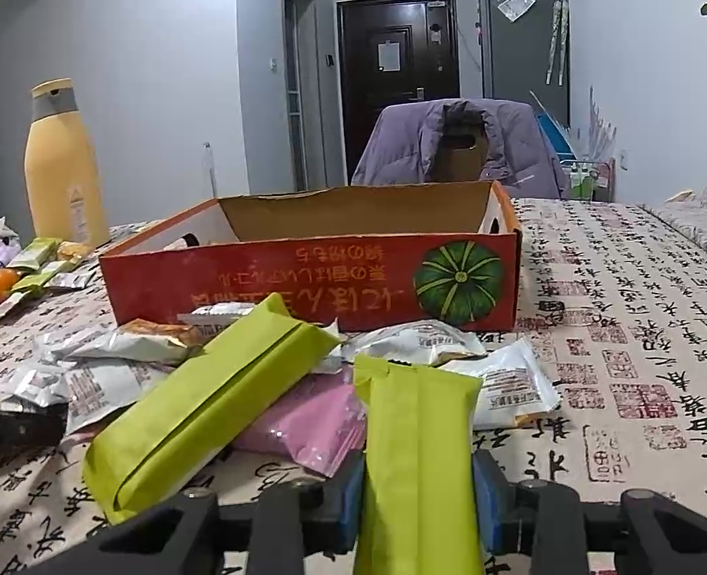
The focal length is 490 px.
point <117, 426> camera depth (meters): 0.199
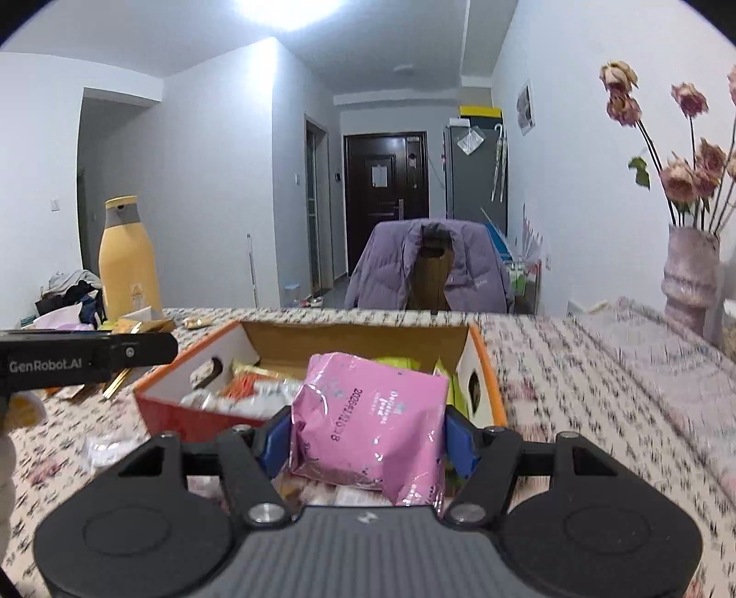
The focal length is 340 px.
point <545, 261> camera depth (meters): 1.789
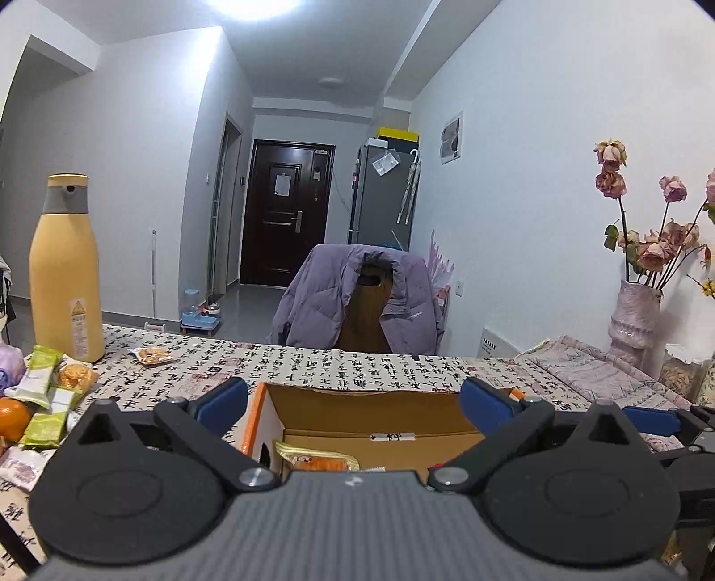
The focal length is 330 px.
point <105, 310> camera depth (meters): 2.387
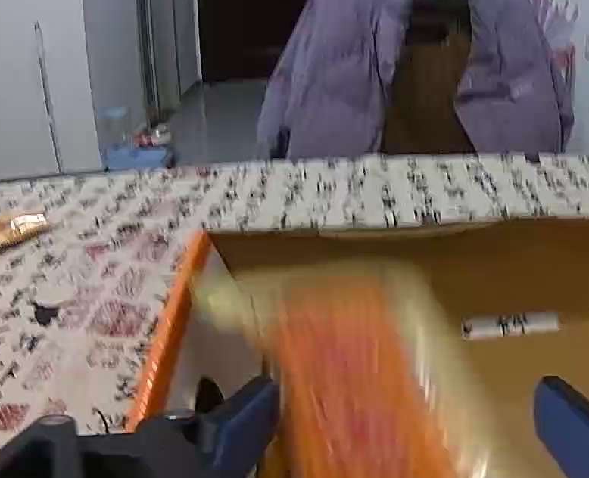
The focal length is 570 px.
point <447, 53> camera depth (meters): 1.033
